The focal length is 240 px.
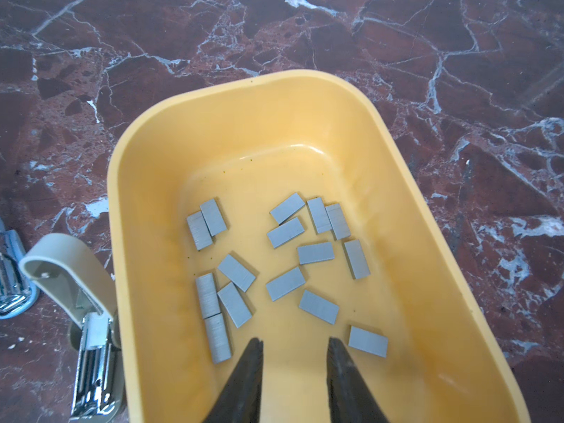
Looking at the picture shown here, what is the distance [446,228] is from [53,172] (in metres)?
0.334

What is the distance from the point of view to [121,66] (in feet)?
0.801

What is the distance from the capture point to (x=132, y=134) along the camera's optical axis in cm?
14.4

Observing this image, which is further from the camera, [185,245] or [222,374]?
[185,245]

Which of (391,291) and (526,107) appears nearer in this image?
(391,291)

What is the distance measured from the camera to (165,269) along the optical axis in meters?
0.157

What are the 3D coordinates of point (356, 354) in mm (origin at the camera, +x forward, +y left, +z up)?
(162, -52, -93)

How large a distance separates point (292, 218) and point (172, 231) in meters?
0.090

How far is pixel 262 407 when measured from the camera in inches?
6.02

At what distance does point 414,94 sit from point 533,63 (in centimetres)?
15.8

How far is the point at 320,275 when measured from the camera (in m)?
0.179

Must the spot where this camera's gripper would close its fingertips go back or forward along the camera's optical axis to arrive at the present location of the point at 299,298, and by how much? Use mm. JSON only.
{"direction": "forward", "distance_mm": 80}

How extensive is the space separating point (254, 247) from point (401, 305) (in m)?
0.116

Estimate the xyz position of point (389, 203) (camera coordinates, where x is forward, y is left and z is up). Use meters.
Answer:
(0.157, -0.072, 0.005)

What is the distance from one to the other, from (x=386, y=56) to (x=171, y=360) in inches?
12.60

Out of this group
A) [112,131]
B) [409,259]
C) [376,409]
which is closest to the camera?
[376,409]

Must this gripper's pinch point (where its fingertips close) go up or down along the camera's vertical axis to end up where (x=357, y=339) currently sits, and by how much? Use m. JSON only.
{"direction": "down", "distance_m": 0.032}

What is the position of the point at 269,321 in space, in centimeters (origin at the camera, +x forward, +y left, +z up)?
(16.8, 0.9, -7.3)

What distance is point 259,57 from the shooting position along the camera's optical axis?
0.253 m

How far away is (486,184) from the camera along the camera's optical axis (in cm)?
21.2

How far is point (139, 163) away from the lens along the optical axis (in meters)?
0.153

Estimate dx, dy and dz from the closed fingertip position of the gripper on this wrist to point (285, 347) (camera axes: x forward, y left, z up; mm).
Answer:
(70, 0, -37)

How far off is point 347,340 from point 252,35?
0.293 metres

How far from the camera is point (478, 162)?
0.719ft

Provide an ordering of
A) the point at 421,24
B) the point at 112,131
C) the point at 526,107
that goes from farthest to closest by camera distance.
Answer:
the point at 421,24 > the point at 526,107 > the point at 112,131

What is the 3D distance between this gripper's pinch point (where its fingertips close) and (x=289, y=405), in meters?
0.089

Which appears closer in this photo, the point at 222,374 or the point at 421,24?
the point at 222,374
